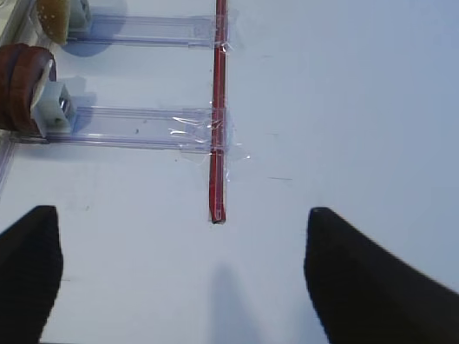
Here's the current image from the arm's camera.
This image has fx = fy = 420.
1. Sideways distance, fingertips to the red strip? Answer in cm.
right: 2.6 centimetres
2. Compute the distance along the gripper's forward axis from the finger tips to the red strip. Answer in cm.
roughly 17.5 centimetres
